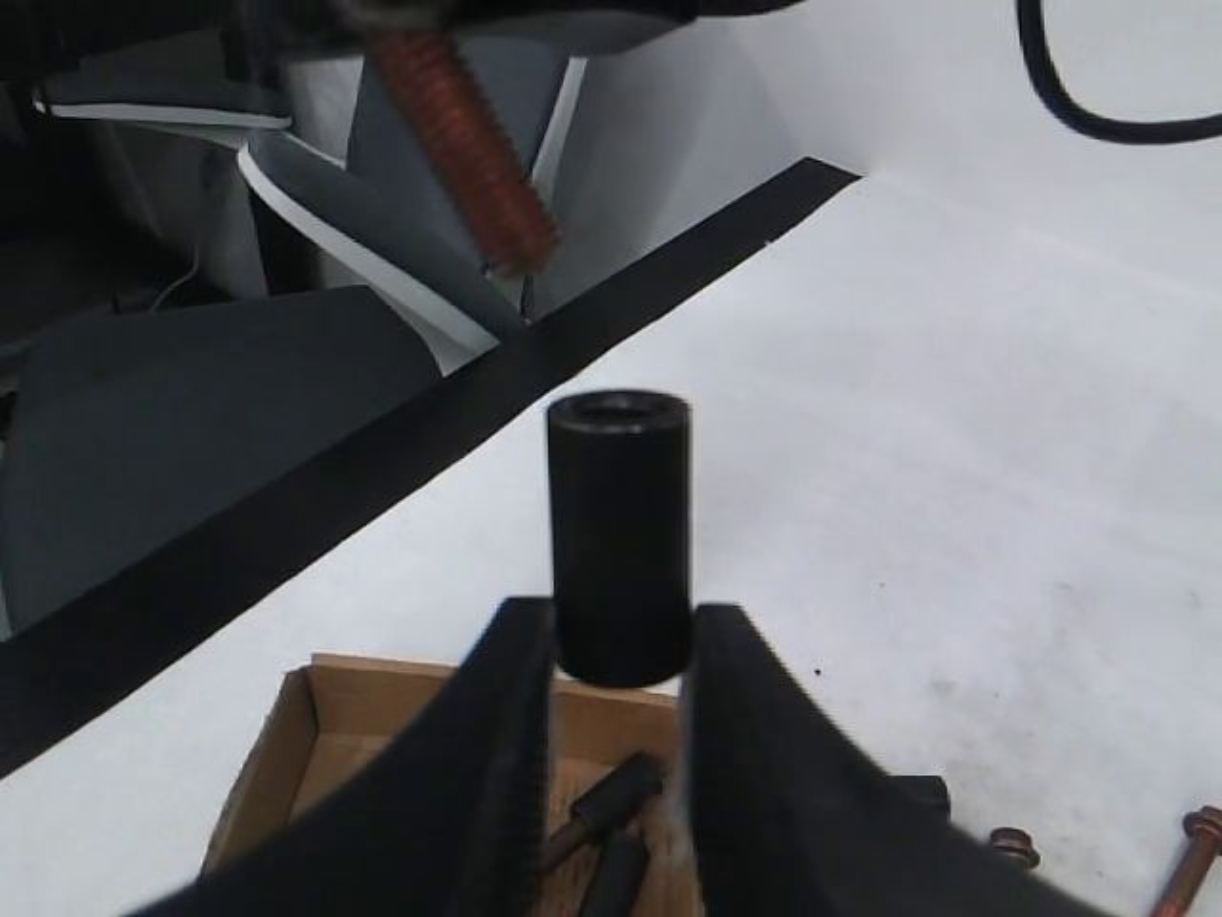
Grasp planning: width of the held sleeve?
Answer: 0.7 inches
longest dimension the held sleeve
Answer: 1.4 inches
